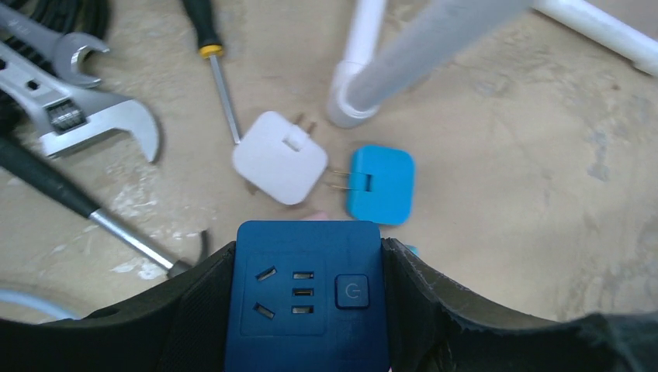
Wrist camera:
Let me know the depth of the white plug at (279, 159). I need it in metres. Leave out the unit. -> 0.253
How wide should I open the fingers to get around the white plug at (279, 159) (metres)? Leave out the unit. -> 0.065
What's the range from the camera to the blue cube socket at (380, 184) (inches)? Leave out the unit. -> 11.0
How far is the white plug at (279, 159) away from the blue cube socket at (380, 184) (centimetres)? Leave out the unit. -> 8.6
